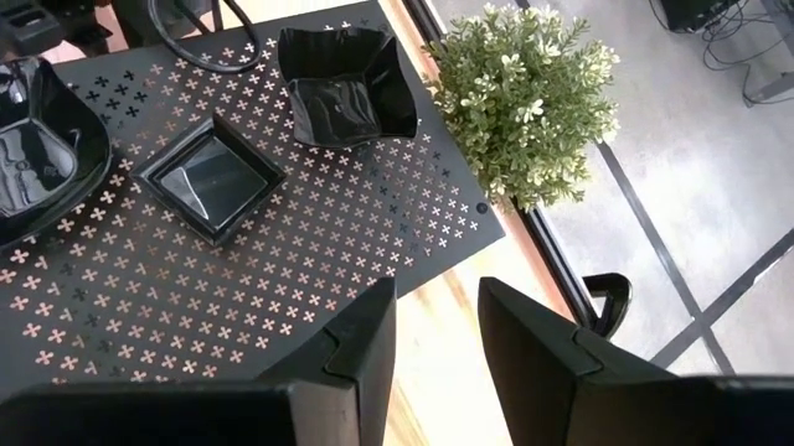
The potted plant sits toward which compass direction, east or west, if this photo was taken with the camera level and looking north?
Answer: East.
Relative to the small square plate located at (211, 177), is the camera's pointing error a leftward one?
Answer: No.
